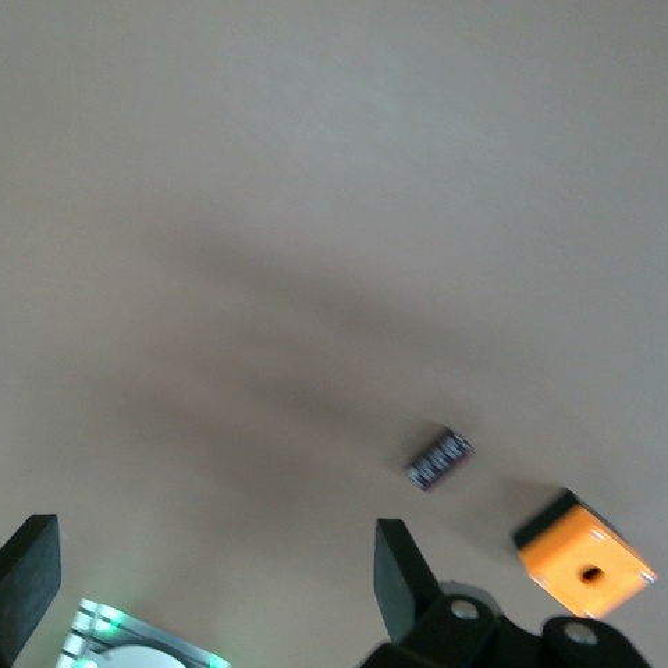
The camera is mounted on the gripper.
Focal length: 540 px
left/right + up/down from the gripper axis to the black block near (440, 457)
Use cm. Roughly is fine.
You'd move 19 cm to the right and 10 cm down.
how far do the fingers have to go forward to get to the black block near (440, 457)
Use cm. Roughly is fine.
About 34 cm along the axis.
